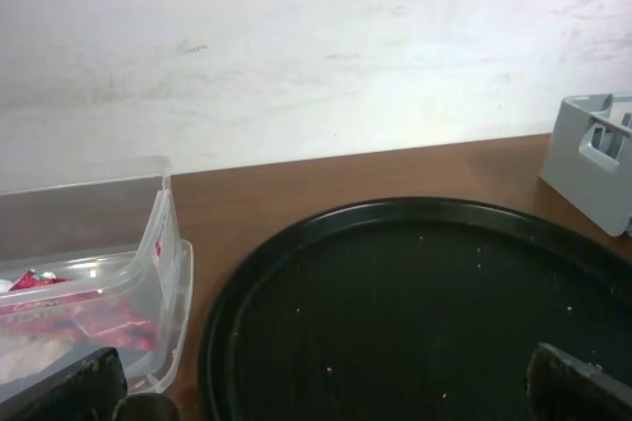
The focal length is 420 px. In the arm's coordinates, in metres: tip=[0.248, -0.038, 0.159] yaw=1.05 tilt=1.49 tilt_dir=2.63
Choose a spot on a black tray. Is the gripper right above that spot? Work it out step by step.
Black tray: pixel (382, 317)
Spot straight below the gripper: below the picture
Error right in the picture: about 0.038 m
Error up in the picture: about 0.190 m
Picture right, in the arm's axes = (cos(yaw), sin(yaw)) = (cos(1.05), sin(1.05)) = (0.498, 0.867)
Picture up, in the arm's axes = (-sin(yaw), cos(yaw)) = (-0.867, 0.498)
Move = error right * picture right + error up * picture up = 0.038 * (0.498, 0.867) + 0.190 * (-0.867, 0.498) = (-0.146, 0.128) m
Goal = tip + move = (0.248, -0.038) + (-0.146, 0.128) = (0.102, 0.090) m
Length of the move = sqrt((-0.146)^2 + 0.128^2) = 0.194 m
Lined up (within 0.02 m)? 0.194 >= 0.02, so no
